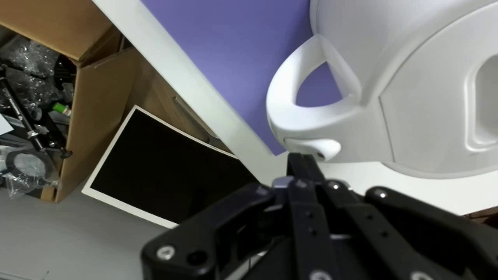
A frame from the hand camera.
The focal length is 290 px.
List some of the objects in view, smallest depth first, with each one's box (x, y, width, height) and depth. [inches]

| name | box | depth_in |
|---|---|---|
| white plastic kettle | [267, 0, 231, 178] | 5.3 |
| cardboard box | [0, 0, 140, 202] | 24.6 |
| black metal rod | [0, 68, 46, 83] | 27.4 |
| clear plastic bag | [0, 35, 60, 44] | 27.4 |
| clear plastic bag | [0, 68, 63, 45] | 30.6 |
| clear plastic bag | [0, 146, 59, 52] | 31.2 |

